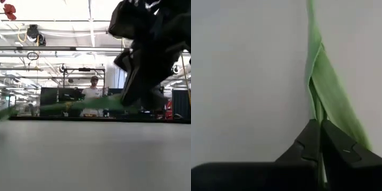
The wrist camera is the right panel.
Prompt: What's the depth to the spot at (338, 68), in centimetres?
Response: 15.8

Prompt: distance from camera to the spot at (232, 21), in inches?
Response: 6.7

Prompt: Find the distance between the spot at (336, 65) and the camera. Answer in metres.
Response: 0.158

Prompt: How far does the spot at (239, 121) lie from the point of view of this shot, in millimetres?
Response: 152

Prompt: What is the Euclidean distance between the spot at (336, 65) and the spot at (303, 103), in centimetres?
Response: 4.8

